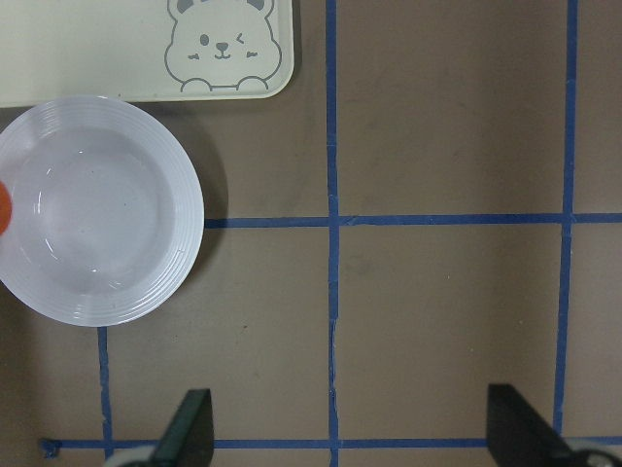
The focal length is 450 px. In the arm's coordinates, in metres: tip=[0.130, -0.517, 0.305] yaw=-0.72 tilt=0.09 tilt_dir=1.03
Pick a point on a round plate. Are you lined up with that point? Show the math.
Round plate: pixel (100, 240)
Spot straight below the gripper: (330, 280)
Error right in the image ≈ -0.236 m
Error up in the image ≈ 0.048 m
Image right, in the arm's axes = (cos(yaw), sin(yaw)) = (cos(-0.72), sin(-0.72)) = (0.752, -0.659)
Image up, in the arm's axes = (-sin(yaw), cos(yaw)) = (0.659, 0.752)
Move = error right · image right + error up · image up = -0.236 · (0.752, -0.659) + 0.048 · (0.659, 0.752) = (-0.146, 0.192) m
Goal = tip + move = (0.130, -0.517) + (-0.146, 0.192) = (-0.016, -0.325) m
Distance to move = √((-0.146)² + 0.192²) = 0.241 m
Lined up (within 0.02 m)? 0.241 ≥ 0.02, so no
